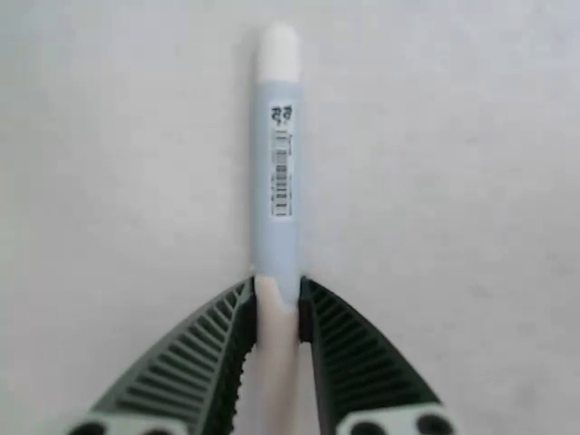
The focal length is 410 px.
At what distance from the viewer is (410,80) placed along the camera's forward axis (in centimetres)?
12.2

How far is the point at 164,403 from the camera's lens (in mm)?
85

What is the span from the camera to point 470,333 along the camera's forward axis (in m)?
0.14

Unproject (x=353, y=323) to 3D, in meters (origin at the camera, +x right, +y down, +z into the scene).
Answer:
(0.016, 0.028, 0.107)

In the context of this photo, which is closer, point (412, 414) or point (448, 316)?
point (412, 414)

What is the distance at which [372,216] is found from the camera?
0.13m

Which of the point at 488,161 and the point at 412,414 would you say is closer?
the point at 412,414

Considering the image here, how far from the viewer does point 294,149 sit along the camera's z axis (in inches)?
5.00

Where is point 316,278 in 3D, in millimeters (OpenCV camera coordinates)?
(8, 20, 134)

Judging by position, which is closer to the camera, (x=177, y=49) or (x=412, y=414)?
(x=412, y=414)

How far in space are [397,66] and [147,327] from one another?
0.397ft

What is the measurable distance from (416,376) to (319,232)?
0.186 ft

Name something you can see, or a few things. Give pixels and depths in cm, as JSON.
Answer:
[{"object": "white cap", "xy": [279, 56], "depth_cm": 12.5}]

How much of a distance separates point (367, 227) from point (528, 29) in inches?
2.87

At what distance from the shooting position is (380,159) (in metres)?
0.13

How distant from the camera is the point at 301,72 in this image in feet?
0.41

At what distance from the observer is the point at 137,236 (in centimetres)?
14.2

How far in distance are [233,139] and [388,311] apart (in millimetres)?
76
